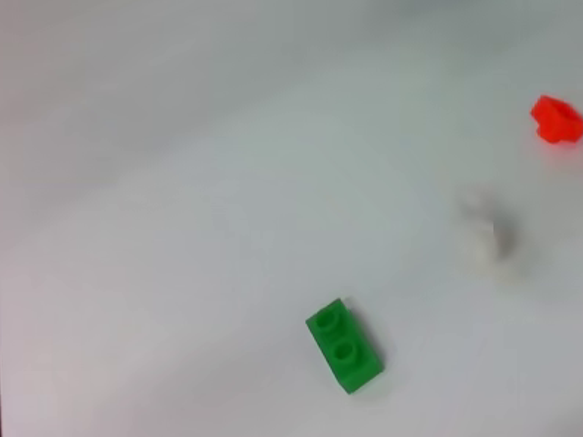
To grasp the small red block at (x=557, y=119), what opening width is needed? 2.1 cm
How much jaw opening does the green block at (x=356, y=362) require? 1.6 cm
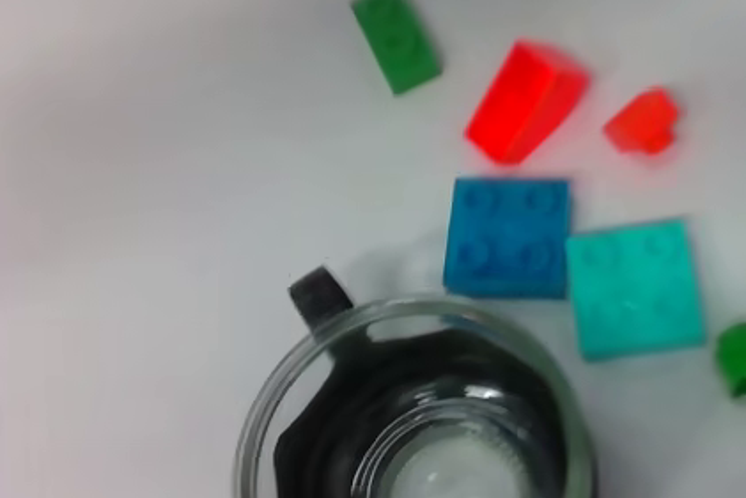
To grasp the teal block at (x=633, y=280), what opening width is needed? 3.2 cm
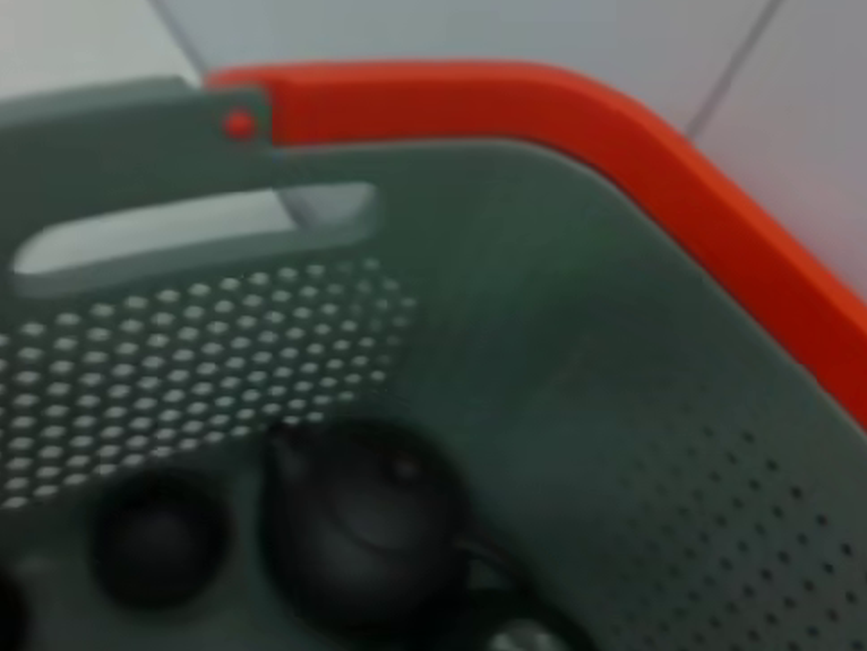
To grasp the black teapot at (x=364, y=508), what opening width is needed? 7.0 cm
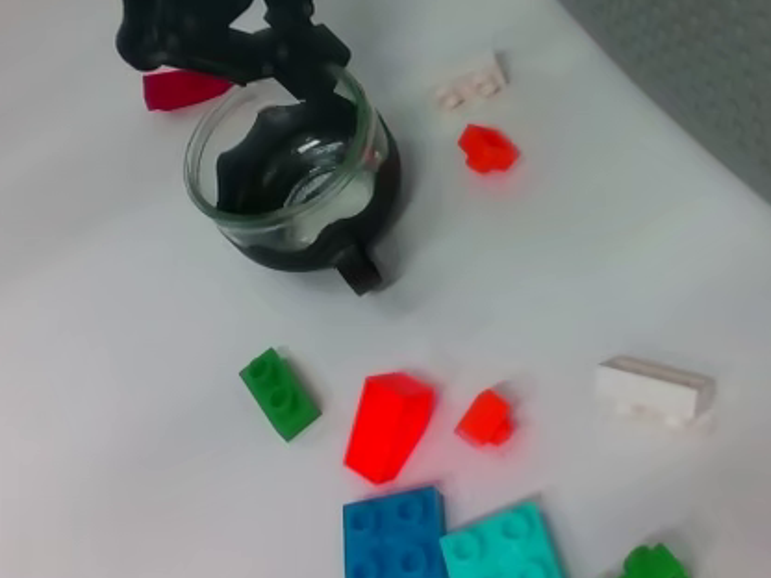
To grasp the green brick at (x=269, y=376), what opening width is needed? 1.6 cm
